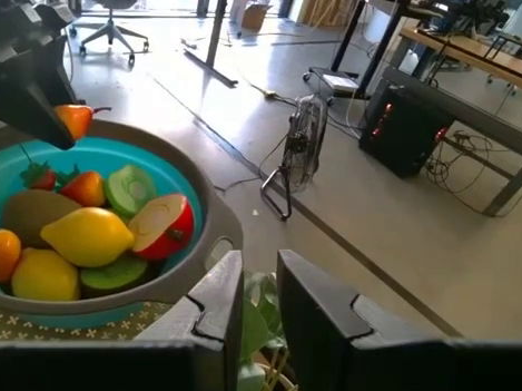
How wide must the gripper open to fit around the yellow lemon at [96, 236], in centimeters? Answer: 4.7 cm
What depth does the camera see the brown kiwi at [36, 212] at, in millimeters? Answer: 273 mm
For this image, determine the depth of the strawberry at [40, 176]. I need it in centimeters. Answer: 30.3 cm
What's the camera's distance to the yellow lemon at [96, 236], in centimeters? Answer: 25.0 cm
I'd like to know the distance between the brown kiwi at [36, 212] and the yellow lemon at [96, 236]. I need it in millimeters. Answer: 62 mm
